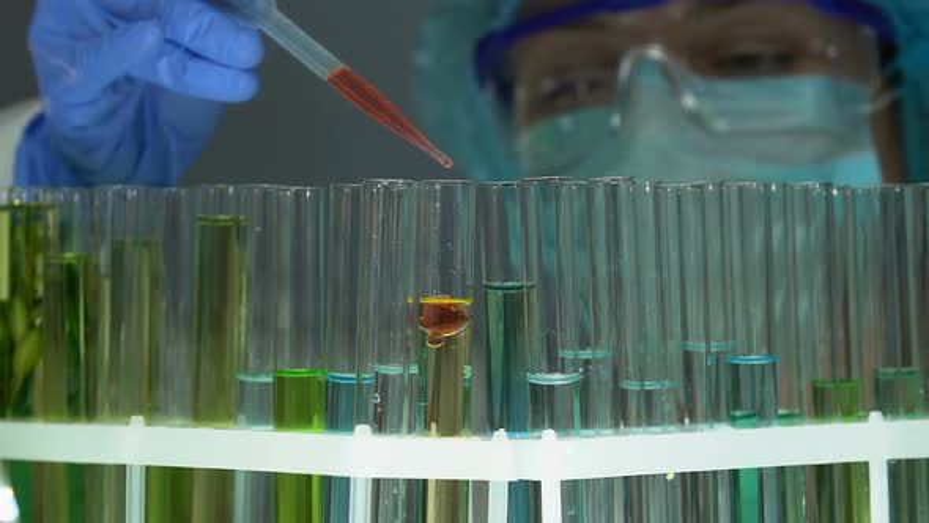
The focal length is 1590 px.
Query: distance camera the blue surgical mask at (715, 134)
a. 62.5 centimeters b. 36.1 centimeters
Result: a
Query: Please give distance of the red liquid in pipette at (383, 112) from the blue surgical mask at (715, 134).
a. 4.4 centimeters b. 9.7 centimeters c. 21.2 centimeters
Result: c
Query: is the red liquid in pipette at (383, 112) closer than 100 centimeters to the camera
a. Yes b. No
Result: a
